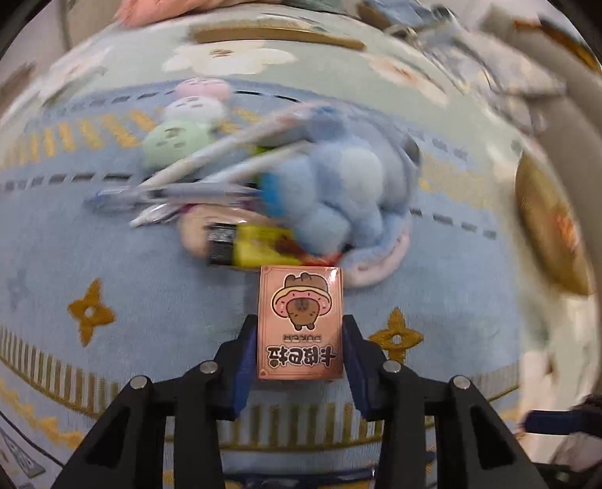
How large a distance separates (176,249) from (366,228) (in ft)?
0.403

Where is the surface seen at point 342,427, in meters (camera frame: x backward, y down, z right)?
(-0.117, 0.113, 0.026)

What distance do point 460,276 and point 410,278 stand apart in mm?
64

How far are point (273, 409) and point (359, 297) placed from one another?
0.092 m

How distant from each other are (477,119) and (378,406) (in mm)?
648

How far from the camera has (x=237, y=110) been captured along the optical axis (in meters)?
0.219

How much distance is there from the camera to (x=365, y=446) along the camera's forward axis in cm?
11.2

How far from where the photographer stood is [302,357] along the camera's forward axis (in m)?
0.107

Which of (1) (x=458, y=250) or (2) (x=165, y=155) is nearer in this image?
(2) (x=165, y=155)

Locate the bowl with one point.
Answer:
[549,224]

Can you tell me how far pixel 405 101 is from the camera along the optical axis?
0.320 meters

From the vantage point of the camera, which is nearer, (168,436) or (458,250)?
(168,436)

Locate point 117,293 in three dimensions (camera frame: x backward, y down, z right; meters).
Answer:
(-0.124, 0.030, -0.122)

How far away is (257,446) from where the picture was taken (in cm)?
10.3

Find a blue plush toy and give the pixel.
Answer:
[353, 193]

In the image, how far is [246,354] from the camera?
0.294ft

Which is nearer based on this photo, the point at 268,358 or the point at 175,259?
the point at 268,358

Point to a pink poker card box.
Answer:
(301, 322)

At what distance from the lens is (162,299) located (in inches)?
5.15

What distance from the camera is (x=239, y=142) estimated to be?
163 millimetres
